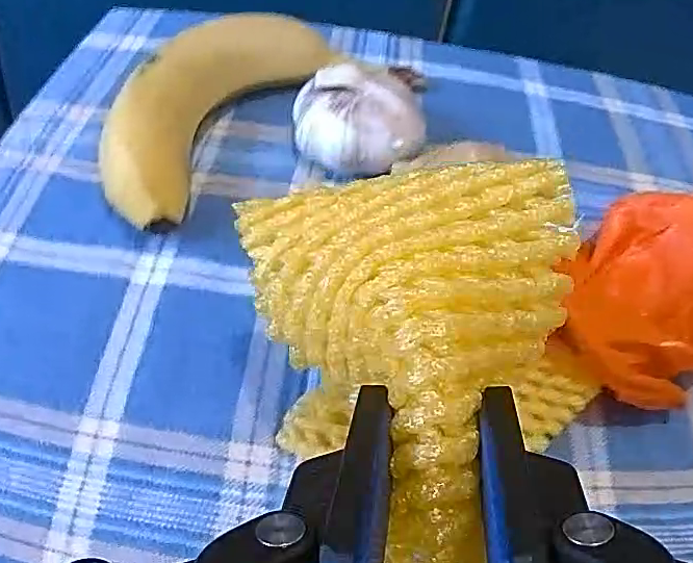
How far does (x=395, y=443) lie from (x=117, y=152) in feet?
0.537

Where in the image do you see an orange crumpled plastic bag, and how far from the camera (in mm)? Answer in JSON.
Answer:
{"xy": [663, 293], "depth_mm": 189}

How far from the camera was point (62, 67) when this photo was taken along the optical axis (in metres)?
0.304

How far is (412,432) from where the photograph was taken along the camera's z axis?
0.110 metres

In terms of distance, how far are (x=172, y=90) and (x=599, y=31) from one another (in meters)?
0.438

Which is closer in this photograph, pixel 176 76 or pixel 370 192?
pixel 370 192

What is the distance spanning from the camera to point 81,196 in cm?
24.4

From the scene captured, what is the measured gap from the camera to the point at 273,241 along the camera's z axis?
147 millimetres

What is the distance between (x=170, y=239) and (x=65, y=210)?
0.048 m

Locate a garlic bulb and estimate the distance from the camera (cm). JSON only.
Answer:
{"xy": [356, 117], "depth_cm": 24.6}

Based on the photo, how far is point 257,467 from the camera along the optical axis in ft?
0.596

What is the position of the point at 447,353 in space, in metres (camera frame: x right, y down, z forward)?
(0.018, 0.013, 0.116)

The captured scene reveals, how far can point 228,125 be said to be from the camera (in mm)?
281

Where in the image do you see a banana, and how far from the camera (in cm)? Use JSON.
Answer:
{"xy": [184, 111], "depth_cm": 25.2}

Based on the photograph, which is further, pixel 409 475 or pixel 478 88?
pixel 478 88

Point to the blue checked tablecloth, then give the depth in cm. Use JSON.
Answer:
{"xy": [39, 361], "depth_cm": 19.5}

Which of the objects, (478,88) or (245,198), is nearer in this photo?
(245,198)

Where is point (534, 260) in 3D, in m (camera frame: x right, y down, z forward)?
(0.039, -0.004, 0.130)

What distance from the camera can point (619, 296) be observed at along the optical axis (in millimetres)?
190

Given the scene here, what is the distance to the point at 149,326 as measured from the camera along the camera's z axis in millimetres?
210

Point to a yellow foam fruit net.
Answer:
(413, 278)

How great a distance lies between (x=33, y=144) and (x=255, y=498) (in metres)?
0.189
